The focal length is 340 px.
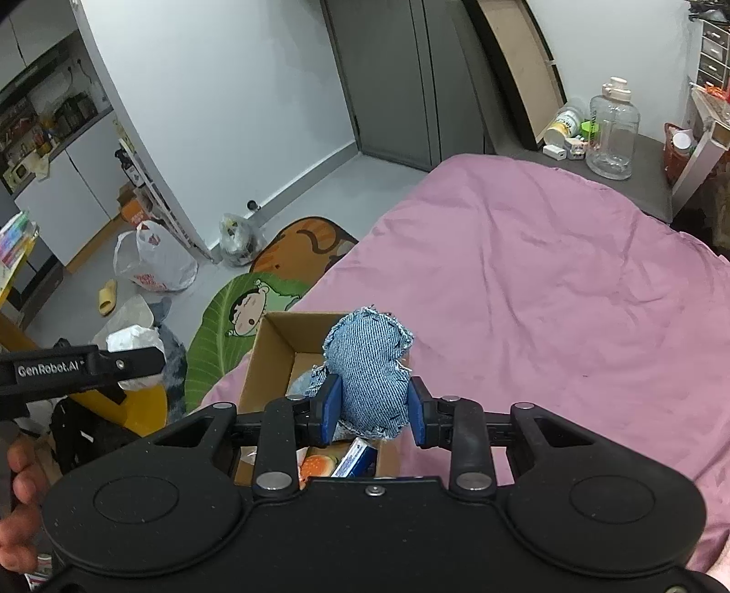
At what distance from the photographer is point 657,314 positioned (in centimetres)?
35.2

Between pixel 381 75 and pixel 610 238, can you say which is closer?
pixel 610 238

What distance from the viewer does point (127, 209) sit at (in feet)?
4.549

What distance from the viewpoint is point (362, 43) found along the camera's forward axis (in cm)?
111.4

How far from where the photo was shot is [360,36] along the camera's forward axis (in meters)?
1.088

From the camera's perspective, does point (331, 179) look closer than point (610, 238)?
No

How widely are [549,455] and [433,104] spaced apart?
1375mm

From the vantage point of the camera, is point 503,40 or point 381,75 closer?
point 503,40

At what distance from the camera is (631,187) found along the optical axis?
0.553 m

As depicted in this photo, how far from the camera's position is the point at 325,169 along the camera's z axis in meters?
1.533

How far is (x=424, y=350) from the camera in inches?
16.23

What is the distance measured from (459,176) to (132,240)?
3.870 feet

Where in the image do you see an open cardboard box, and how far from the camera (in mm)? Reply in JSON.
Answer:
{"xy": [269, 356], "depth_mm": 379}

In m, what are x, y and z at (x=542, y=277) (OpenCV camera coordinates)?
(0.231, -0.033, 0.432)

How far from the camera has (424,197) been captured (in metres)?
0.578

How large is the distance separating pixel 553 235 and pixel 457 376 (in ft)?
0.898

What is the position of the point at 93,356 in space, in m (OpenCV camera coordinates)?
(-0.131, 0.026, 0.116)

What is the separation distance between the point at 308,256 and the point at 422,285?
0.832 metres
